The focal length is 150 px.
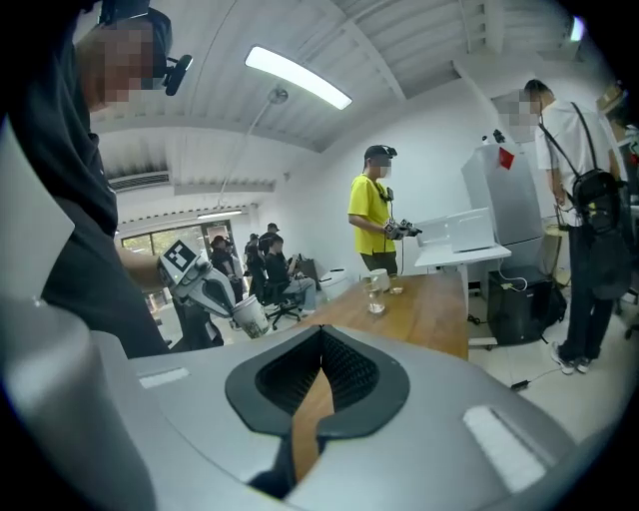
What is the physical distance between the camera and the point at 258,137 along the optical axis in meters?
1.751

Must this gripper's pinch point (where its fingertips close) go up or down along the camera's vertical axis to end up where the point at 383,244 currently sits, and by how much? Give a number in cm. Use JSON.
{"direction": "up", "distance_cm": 10.5}

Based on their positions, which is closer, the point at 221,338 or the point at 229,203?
the point at 221,338

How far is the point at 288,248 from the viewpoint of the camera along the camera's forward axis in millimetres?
3924

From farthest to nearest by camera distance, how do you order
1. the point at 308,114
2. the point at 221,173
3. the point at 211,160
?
the point at 221,173 → the point at 211,160 → the point at 308,114

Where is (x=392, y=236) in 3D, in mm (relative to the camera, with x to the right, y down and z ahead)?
(480, -100, 987)

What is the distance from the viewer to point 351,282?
2612mm

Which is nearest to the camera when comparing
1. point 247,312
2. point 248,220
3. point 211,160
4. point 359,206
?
point 247,312

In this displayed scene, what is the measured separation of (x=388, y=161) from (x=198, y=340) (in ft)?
6.751

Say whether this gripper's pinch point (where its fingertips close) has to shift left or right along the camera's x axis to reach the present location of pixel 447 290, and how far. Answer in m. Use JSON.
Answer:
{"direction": "right", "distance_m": 0.509}

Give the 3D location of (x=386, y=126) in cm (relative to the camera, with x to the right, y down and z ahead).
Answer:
(91.0, -177.4, 170.9)

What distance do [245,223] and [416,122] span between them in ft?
17.210

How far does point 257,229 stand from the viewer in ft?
16.017

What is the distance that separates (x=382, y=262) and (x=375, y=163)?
795mm

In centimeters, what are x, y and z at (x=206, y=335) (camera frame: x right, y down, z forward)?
(-96.1, 70.3, 96.9)

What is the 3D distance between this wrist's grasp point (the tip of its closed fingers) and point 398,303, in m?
0.566

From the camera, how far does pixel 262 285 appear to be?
210.4cm

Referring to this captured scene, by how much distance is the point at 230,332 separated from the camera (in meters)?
2.069

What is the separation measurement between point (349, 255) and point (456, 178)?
195.3cm

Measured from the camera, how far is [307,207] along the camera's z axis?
3156mm

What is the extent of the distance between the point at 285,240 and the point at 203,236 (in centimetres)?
278.7

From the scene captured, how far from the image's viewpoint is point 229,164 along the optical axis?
237.2cm

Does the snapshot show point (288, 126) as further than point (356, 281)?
No

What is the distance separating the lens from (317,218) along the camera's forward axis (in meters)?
3.024

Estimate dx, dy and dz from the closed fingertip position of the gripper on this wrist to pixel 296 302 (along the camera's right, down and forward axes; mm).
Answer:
(-439, 815, 2310)

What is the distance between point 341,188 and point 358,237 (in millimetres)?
1561

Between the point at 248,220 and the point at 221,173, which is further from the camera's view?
the point at 248,220
